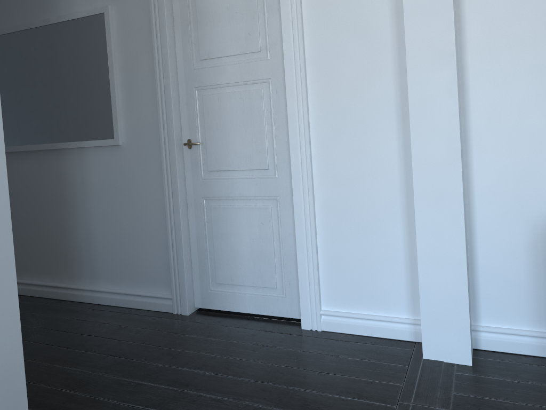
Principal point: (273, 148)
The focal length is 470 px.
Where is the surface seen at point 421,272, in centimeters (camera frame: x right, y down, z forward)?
(73, 60, 230)

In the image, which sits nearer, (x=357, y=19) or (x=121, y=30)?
(x=357, y=19)

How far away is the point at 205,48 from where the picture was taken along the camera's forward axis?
3004 millimetres

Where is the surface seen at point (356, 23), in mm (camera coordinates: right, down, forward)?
(453, -679, 2549)

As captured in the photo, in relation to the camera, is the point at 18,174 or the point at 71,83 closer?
the point at 71,83

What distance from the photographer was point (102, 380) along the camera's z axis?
2.33 meters

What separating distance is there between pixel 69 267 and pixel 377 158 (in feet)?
8.11

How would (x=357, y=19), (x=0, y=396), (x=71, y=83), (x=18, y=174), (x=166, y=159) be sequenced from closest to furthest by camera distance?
(x=0, y=396) < (x=357, y=19) < (x=166, y=159) < (x=71, y=83) < (x=18, y=174)

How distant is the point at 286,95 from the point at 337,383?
5.08 feet

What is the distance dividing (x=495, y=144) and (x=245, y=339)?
171 centimetres

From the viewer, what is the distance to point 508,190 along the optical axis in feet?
7.53

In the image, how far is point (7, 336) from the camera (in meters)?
1.67

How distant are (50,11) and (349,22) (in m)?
2.27

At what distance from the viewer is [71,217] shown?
11.5 ft

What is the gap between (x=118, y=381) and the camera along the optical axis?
2.30 m

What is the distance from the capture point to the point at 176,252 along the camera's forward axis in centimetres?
310

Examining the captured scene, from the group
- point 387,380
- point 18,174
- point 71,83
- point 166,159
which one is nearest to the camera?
point 387,380

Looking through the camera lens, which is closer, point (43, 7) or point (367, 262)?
point (367, 262)

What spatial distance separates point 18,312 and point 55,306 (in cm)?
193

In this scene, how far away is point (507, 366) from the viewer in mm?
2202

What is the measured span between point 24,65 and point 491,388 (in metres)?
3.64

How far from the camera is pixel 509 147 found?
2.28 meters

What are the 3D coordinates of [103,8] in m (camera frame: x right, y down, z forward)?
(-1.16, -0.96, 3.22)
